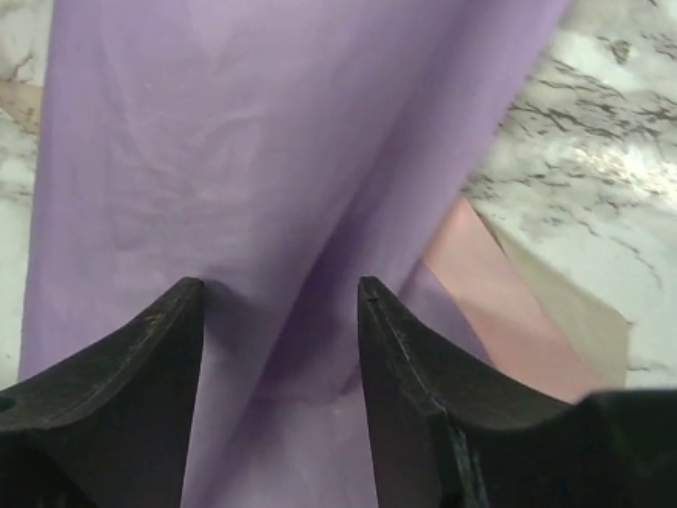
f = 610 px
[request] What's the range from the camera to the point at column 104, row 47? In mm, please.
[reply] 140 mm.
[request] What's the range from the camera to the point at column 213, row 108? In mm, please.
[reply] 136 mm.
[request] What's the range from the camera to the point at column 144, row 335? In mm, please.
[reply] 104 mm.
